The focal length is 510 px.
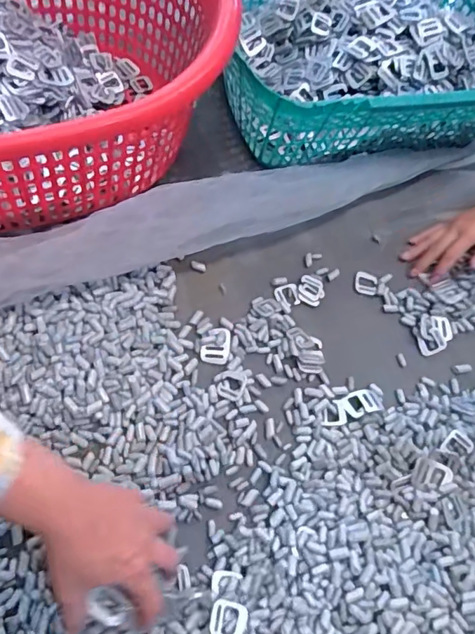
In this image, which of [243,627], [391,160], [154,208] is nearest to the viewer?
[243,627]

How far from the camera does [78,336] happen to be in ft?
1.846

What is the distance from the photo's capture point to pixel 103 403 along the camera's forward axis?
1.771ft

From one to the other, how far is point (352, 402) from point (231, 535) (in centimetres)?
20.3

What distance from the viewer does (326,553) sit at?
1.683ft

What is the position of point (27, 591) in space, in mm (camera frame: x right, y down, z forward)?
(-193, 250, 474)

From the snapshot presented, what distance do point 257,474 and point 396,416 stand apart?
17.5 centimetres

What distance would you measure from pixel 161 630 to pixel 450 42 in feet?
2.640

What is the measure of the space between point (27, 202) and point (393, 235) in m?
0.474

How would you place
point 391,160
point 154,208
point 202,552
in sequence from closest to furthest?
point 202,552
point 154,208
point 391,160

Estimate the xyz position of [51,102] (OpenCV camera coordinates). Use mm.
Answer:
(-233, -270, 626)

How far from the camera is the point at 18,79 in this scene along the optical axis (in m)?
0.609

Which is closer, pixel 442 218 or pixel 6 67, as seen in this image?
pixel 6 67

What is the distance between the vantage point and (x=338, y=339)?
64.1 cm

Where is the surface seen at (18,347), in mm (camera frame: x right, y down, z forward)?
(-237, 33, 550)

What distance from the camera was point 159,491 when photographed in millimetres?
531

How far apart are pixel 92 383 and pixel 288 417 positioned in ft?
0.724

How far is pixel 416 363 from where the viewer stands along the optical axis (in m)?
0.643

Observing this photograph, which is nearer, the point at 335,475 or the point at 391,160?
the point at 335,475

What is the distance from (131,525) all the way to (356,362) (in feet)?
1.093

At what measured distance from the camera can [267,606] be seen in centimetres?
48.7

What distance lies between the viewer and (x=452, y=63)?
2.344ft

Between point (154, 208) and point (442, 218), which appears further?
point (442, 218)
